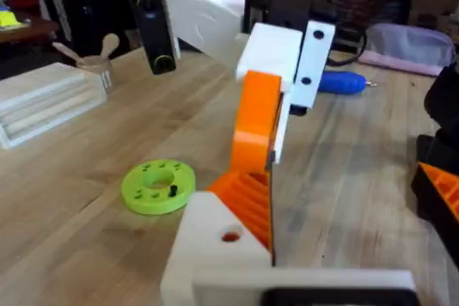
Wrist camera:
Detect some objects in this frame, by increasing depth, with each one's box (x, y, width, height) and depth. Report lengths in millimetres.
- green plastic disc: [121, 159, 74, 56]; 409 mm
- wooden spoon: [52, 42, 33, 22]; 560 mm
- wooden spoon: [101, 34, 18, 24]; 587 mm
- small wooden cup: [76, 55, 38, 38]; 592 mm
- blue screwdriver: [318, 70, 58, 25]; 652 mm
- clear pink pouch: [358, 23, 98, 53]; 769 mm

